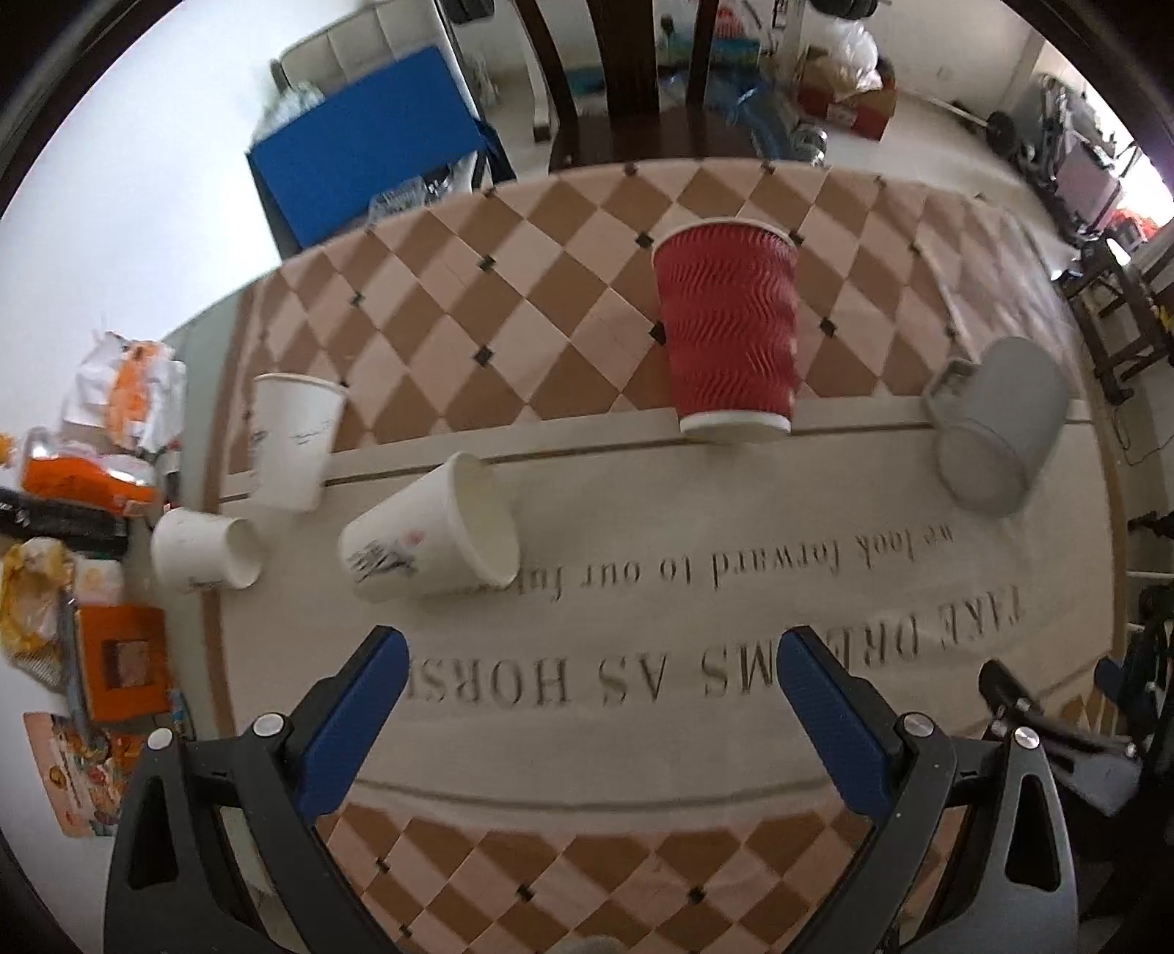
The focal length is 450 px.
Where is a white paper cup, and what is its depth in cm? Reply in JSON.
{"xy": [434, 536], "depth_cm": 20.9}
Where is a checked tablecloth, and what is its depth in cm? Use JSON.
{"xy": [661, 874], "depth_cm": 22.2}
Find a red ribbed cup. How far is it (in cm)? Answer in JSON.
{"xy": [731, 331], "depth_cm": 21.3}
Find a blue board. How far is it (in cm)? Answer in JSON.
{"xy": [367, 140], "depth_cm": 59.9}
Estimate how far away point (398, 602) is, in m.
0.276
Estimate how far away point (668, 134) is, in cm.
73.0
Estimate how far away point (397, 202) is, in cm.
68.7
